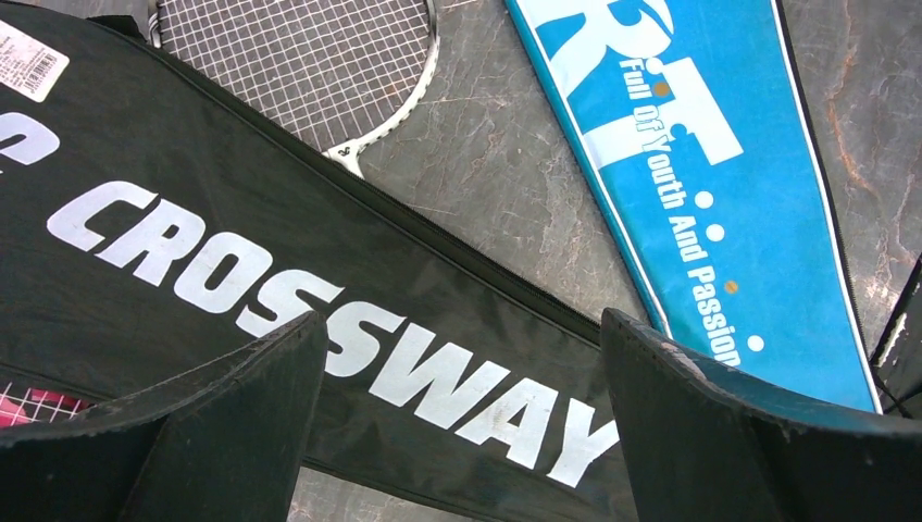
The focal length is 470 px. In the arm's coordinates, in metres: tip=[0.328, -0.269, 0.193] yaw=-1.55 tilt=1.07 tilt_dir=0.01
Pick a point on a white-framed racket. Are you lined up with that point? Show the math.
White-framed racket: at (324, 60)
Going straight down, the gripper lands at: (461, 335)
Gap right in the image ≈ -0.100 m
Gap up in the image ≈ 0.202 m
Image right, in the arm's axes = (cos(yaw), sin(yaw)) = (cos(-1.55), sin(-1.55)) = (0.021, -1.000)
Image up, in the arm's axes = (-sin(yaw), cos(yaw)) = (1.000, 0.021)
Move = gap right × image right + gap up × image up = -0.100 × (0.021, -1.000) + 0.202 × (1.000, 0.021) = (0.200, 0.104) m
New position = tip + move = (0.328, -0.269) + (0.200, 0.104) = (0.528, -0.165) m
Length of the move = √(0.200² + 0.104²) = 0.225 m
Lined up (within 0.02 m)? 0.225 ≥ 0.02, so no
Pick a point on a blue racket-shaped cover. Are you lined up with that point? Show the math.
Blue racket-shaped cover: at (667, 73)
Going straight down, the gripper lands at: (461, 335)
Gap right in the image ≈ 0.150 m
Gap up in the image ≈ 0.187 m
Image right, in the arm's axes = (cos(yaw), sin(yaw)) = (cos(-1.55), sin(-1.55)) = (0.021, -1.000)
Image up, in the arm's axes = (-sin(yaw), cos(yaw)) = (1.000, 0.021)
Move = gap right × image right + gap up × image up = 0.150 × (0.021, -1.000) + 0.187 × (1.000, 0.021) = (0.190, -0.146) m
New position = tip + move = (0.328, -0.269) + (0.190, -0.146) = (0.518, -0.415) m
Length of the move = √(0.190² + (-0.146)²) = 0.240 m
Lined up (within 0.02 m)? 0.240 ≥ 0.02, so no
